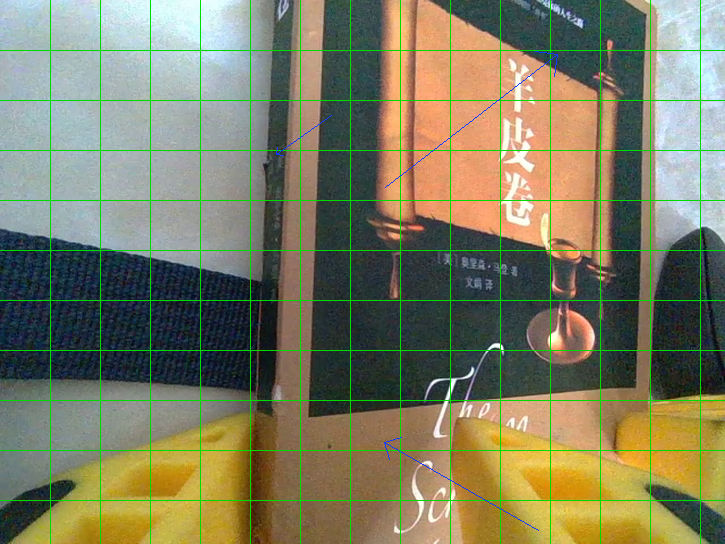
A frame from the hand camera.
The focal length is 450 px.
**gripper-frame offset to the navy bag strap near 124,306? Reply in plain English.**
You'd move 1.8 inches to the left, 1.2 inches up and 0.1 inches forward.

